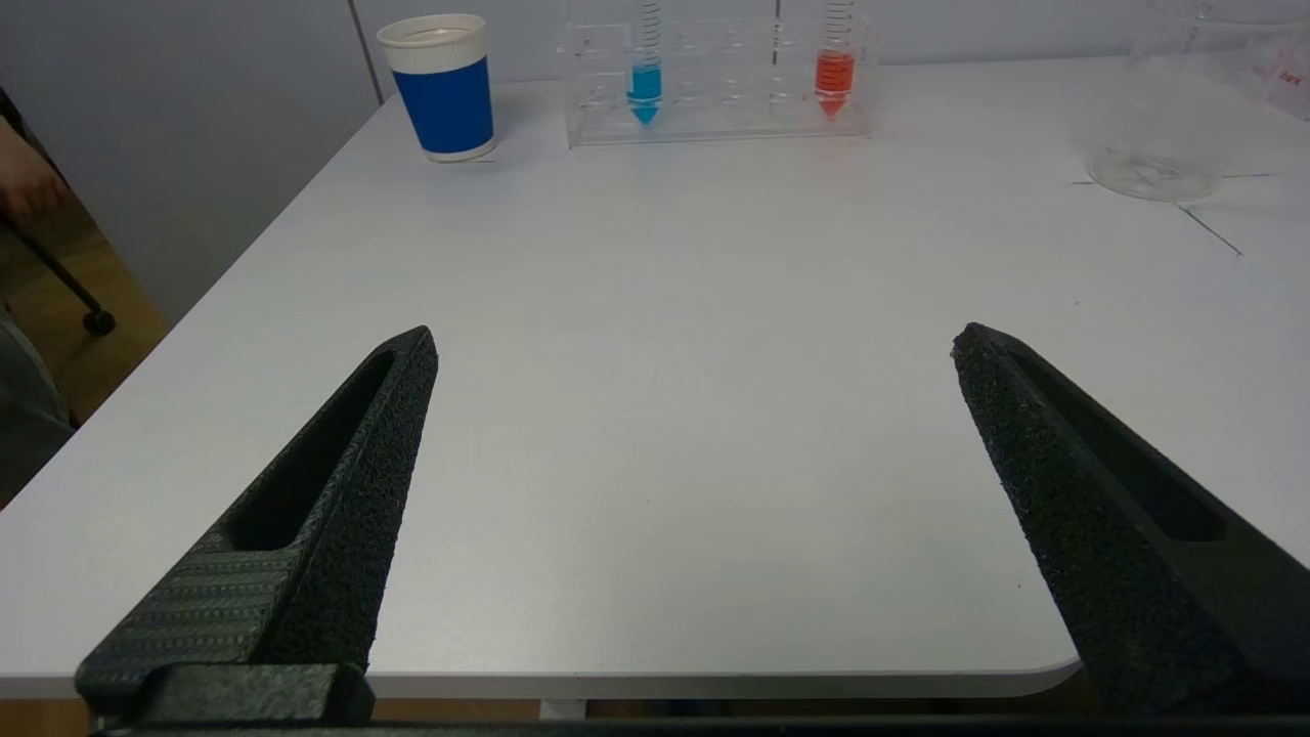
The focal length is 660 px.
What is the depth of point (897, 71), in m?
0.65
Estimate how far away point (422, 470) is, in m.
0.28
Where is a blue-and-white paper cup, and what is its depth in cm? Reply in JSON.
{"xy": [434, 44], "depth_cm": 46.6}
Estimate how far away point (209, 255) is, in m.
0.87
